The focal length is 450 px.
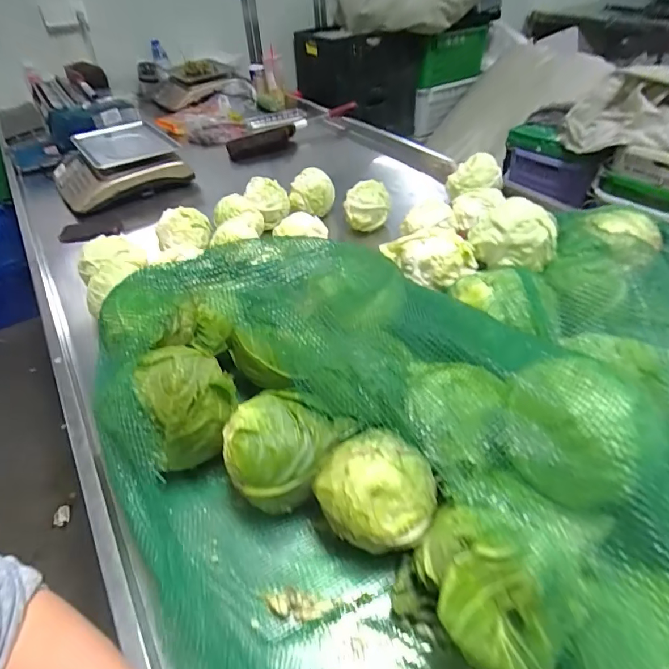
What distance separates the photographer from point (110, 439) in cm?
55.1

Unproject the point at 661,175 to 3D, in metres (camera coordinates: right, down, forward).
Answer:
(1.303, -0.633, 1.780)

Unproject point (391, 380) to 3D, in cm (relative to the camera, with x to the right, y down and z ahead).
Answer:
(7.5, 6.0, 58.5)

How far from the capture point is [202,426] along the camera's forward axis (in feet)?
1.834

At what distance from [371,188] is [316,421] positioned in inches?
28.44

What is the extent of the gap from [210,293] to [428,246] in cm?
36.5

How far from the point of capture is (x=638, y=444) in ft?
1.289

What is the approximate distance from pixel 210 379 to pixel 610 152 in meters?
2.291

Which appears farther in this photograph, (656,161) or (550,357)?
(656,161)

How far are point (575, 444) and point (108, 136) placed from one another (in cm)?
175.6

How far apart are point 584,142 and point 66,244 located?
78.07 inches

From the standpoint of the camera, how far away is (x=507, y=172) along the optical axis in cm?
238.2

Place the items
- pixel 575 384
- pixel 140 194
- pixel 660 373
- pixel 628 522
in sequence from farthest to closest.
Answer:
pixel 140 194 → pixel 660 373 → pixel 575 384 → pixel 628 522

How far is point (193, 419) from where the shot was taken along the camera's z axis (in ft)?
1.817

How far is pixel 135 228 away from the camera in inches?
51.82

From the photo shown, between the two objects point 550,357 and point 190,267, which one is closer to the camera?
point 550,357

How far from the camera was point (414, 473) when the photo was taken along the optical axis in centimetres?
48.6

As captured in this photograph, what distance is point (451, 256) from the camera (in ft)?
2.393

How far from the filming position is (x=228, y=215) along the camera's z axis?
1.050m

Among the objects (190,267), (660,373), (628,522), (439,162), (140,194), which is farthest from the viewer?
(439,162)

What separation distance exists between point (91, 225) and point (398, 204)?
0.869 metres

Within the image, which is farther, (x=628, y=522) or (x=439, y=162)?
(x=439, y=162)

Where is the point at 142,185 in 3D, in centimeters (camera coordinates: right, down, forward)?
(-57.1, -44.4, 133.1)
